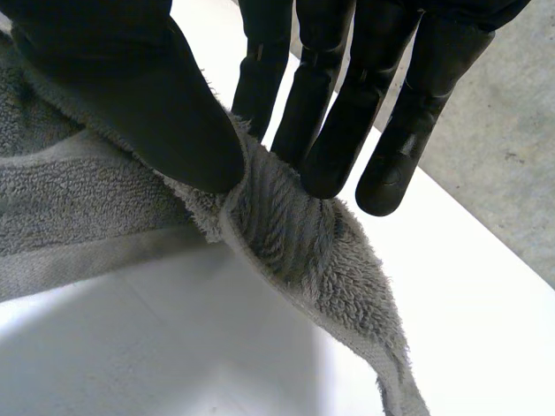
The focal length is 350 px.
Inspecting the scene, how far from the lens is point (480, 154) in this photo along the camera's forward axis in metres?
0.566

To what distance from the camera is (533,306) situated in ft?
1.551

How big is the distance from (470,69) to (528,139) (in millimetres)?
137

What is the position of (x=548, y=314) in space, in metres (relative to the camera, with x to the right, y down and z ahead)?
(0.377, 0.149, 0.486)

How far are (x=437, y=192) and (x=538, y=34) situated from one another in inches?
10.01

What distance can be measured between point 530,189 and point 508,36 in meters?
0.233

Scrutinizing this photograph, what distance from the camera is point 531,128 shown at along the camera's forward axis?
522mm

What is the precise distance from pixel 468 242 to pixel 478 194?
0.124m

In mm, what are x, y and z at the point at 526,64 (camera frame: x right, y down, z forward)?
(357, -206, 500)

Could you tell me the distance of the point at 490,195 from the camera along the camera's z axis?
581 millimetres

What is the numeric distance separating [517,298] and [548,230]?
17.3 centimetres

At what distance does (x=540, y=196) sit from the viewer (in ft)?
1.799

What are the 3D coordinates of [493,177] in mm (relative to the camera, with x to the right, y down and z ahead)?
(353, -51, 569)

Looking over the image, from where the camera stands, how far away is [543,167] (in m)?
0.532

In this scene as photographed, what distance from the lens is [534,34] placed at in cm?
48.3

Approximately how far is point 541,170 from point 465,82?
178mm

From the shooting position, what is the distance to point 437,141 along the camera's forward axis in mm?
590

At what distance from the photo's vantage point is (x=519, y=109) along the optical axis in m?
0.522
